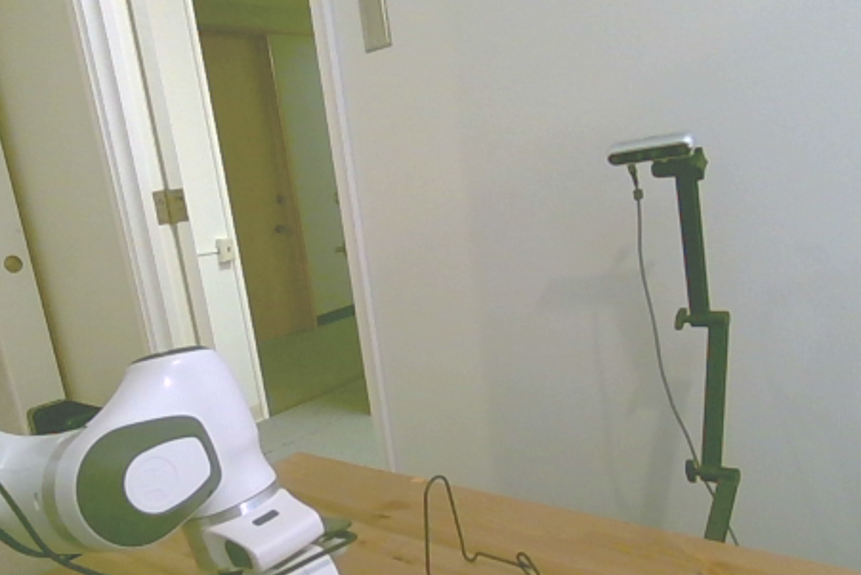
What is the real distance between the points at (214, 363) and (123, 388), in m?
0.072
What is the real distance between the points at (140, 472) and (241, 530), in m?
0.103
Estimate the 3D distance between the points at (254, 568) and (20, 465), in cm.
19.4
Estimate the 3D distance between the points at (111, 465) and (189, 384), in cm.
9.5
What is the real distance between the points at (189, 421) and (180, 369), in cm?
4.5
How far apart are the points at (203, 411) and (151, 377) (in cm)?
4.6
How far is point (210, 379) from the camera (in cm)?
59.4
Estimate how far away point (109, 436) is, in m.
0.522
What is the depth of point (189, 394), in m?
0.579
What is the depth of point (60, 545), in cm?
55.2
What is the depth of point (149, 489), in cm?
52.2
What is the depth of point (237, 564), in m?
0.585
